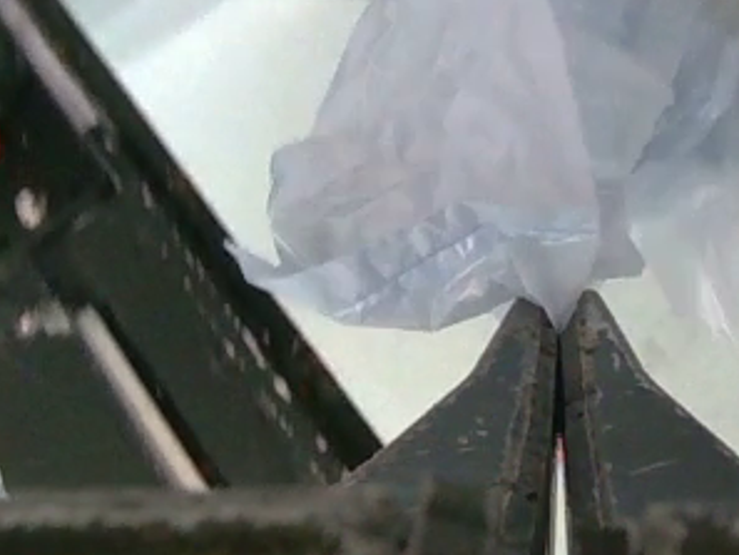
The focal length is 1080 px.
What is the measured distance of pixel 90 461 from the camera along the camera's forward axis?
0.482 m

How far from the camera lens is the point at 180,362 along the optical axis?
48.8cm

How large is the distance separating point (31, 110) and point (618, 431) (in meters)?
0.510

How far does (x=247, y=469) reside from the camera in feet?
1.510

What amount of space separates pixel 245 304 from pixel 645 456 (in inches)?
16.11

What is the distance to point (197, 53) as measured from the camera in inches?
21.63

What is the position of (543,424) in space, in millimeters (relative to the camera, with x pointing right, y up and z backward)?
(16, -13, -97)

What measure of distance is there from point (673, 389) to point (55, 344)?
27.1 cm

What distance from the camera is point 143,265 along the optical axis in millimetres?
512

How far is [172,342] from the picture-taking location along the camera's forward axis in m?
0.492

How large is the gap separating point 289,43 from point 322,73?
0.026 metres

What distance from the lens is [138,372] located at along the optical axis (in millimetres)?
493

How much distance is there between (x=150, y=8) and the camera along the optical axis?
570 millimetres

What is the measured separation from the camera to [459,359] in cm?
45.0

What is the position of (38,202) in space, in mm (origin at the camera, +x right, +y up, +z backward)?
(-151, 37, -535)

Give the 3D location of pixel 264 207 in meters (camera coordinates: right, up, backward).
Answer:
(-0.045, 0.033, -0.505)
